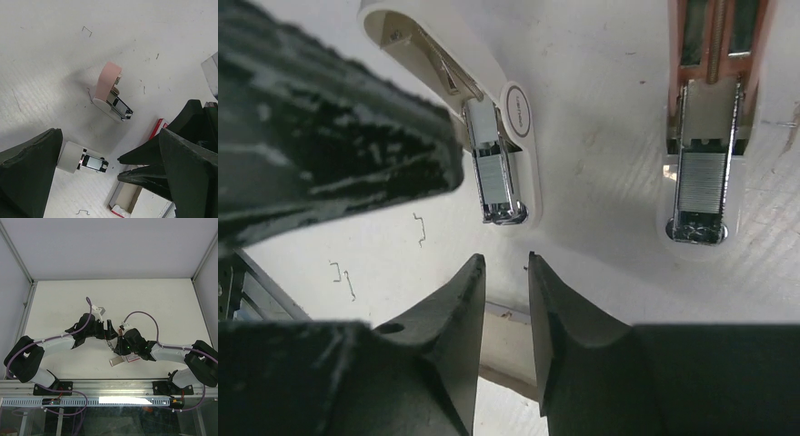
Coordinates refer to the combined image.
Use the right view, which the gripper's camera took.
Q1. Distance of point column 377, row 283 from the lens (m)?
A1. 0.220

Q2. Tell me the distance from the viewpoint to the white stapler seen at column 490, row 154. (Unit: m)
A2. 0.149

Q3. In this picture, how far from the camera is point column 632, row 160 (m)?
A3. 0.140

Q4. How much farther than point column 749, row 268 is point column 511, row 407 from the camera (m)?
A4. 0.059

